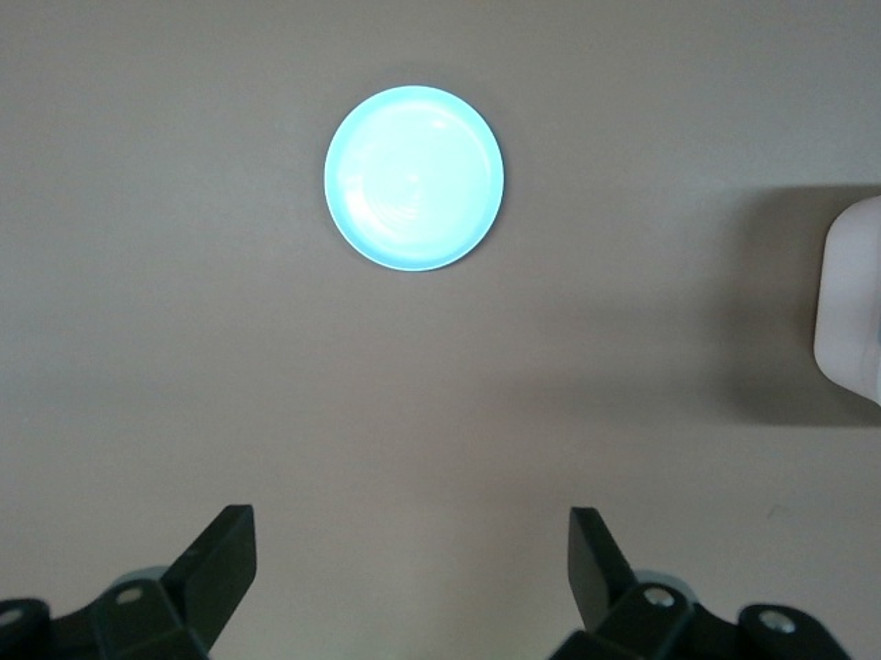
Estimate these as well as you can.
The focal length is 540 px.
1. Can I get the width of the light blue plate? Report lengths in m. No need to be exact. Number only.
0.18
